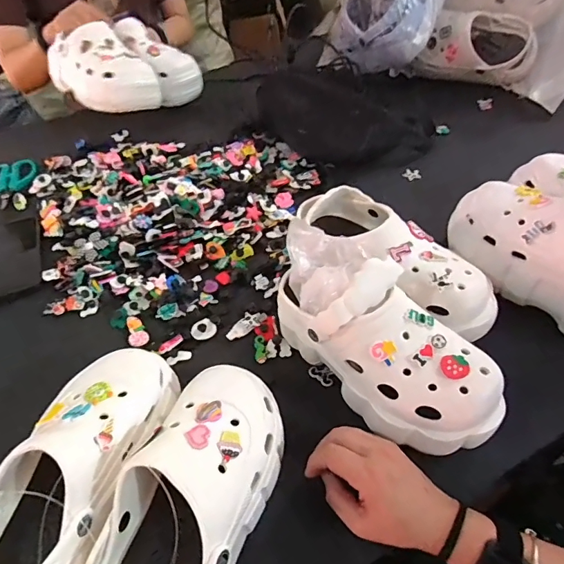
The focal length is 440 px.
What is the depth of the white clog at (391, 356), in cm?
44.4
